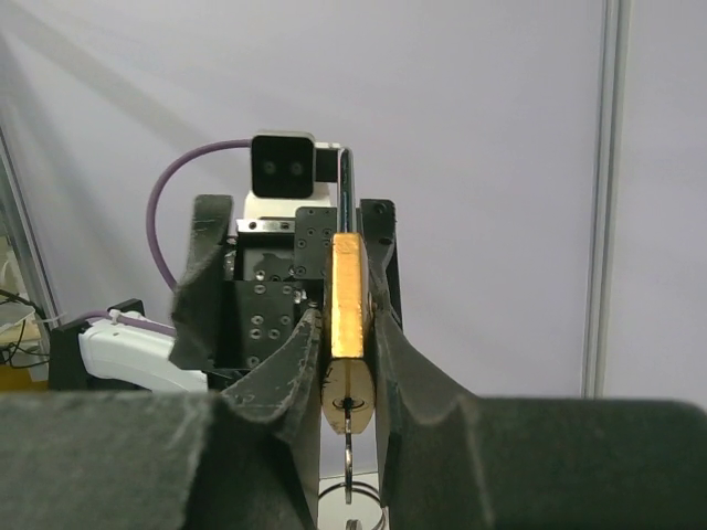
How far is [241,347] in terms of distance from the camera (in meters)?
0.229

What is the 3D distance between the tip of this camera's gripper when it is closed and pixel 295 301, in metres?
0.096

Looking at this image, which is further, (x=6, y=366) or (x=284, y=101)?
(x=6, y=366)

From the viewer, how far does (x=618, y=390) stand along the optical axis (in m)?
0.815

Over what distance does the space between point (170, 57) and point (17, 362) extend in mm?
603

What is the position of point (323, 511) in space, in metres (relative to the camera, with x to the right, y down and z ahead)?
(-0.056, 0.428, 0.749)

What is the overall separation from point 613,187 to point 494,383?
437 millimetres

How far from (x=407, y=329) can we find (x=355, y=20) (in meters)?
0.544

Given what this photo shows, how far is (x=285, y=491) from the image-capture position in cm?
6.2

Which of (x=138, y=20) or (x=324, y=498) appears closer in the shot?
(x=138, y=20)

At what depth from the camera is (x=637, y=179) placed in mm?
712

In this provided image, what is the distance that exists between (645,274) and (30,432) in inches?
33.51

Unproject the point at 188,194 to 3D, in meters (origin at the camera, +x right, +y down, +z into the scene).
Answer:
(-0.286, -0.125, 0.734)

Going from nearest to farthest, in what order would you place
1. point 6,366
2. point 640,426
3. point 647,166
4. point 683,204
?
point 640,426 < point 683,204 < point 647,166 < point 6,366

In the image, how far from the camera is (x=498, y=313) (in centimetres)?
83.6

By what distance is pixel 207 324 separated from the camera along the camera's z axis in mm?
188

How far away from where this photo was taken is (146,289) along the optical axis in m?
0.775

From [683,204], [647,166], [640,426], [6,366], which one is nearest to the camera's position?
[640,426]

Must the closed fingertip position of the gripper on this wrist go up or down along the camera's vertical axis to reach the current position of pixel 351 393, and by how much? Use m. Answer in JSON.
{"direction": "down", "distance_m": 0.019}

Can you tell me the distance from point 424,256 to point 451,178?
148 mm

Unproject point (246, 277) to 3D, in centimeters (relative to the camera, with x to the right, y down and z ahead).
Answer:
(-6.5, 0.6, 25.9)

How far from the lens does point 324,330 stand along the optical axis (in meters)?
0.125

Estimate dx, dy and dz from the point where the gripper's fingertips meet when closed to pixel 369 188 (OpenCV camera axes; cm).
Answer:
(2.6, -15.7, 60.2)

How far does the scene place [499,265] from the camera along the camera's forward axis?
31.84 inches

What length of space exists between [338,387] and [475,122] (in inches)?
27.72

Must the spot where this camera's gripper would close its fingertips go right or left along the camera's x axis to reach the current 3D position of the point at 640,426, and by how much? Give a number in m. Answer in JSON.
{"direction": "right", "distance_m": 0.024}

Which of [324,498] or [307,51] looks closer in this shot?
[307,51]
